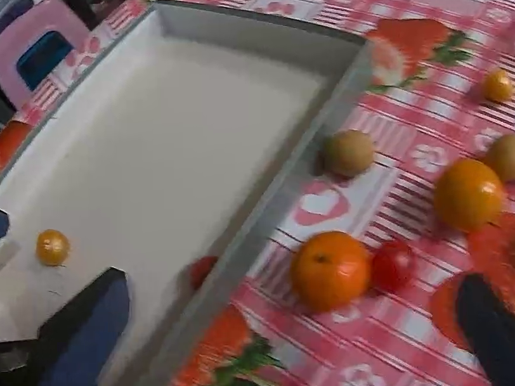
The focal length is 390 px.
the fruit seen at <467, 189> or the tray seen at <182, 147> in front: the fruit
the fruit seen at <467, 189> to the red tomato seen at <394, 264> dist: 1.9 inches
estimated width of the orange seen at <330, 270>: 1.5 inches
straight-line distance the tray seen at <182, 147> to the orange seen at <330, 270>: 5.7 inches
